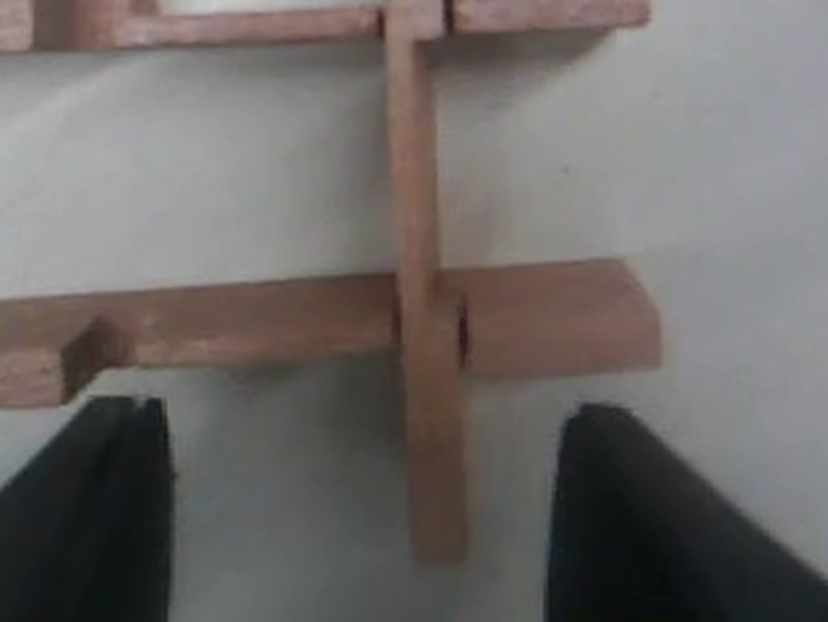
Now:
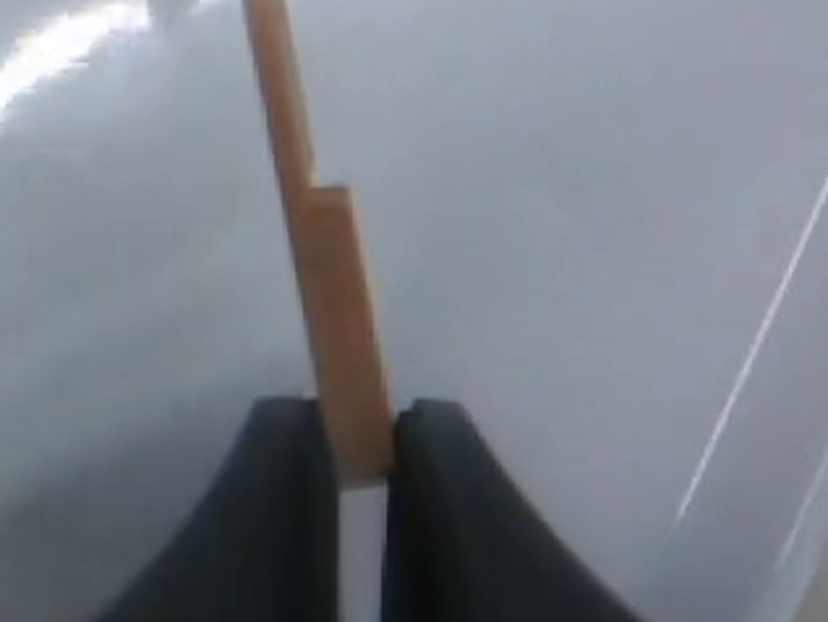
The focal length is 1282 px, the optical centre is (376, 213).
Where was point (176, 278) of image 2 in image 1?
out of view
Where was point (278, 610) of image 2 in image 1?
on the gripper
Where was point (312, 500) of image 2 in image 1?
on the gripper
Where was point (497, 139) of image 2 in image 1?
out of view
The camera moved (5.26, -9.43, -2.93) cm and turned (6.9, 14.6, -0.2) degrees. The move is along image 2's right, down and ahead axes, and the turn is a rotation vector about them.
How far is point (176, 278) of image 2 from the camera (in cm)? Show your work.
Same point in image 1: out of view, so can't triangulate
Depth by eye ~ 17.6 cm
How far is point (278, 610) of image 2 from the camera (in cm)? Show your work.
Same point in image 1: it moves with the camera, so can't triangulate
Depth by eye ~ 7.9 cm
